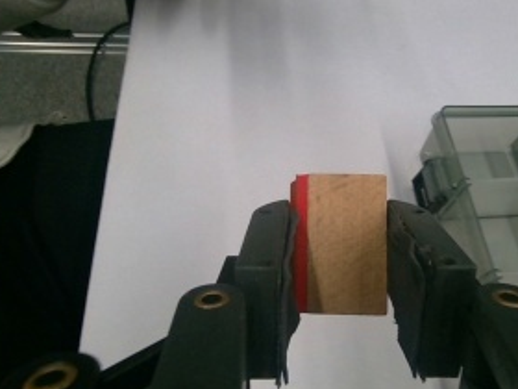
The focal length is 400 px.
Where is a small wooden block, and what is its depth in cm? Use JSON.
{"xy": [339, 202], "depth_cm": 8.5}
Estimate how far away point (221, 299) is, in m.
0.068
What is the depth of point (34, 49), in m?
1.128
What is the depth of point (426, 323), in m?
0.071
